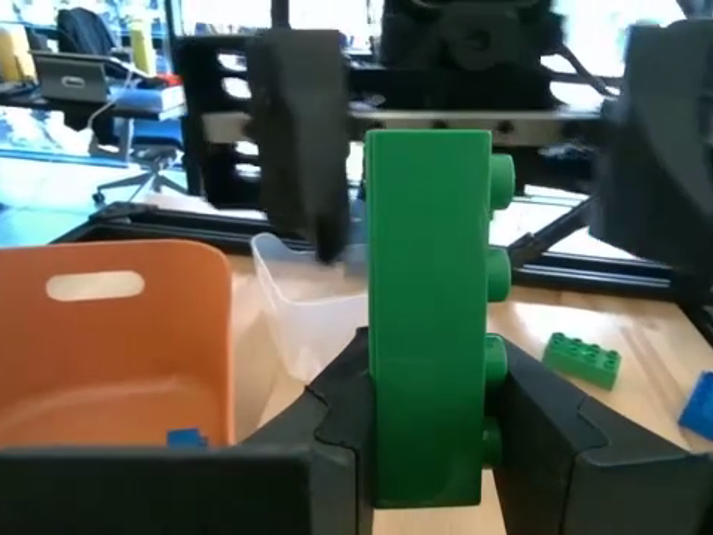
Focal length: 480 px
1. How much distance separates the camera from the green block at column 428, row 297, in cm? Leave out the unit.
8.0
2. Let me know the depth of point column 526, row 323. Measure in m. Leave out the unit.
0.505
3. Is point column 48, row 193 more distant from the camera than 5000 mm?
No
